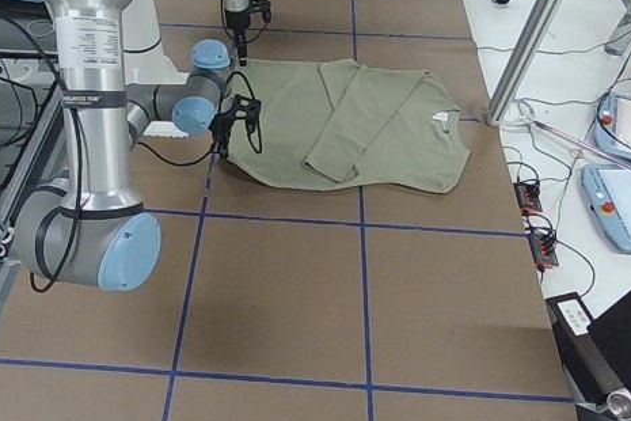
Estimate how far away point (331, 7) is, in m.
1.791
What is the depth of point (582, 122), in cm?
160.0
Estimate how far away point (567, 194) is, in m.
1.430
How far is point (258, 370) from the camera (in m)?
1.025
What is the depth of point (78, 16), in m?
0.629
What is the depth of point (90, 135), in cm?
67.0
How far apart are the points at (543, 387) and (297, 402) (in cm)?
49.3
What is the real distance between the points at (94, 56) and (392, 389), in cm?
80.3
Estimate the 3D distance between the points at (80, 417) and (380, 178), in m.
0.893
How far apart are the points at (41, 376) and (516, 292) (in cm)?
103.8
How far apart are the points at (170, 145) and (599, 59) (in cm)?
156.2
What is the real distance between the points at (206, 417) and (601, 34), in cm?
196.7
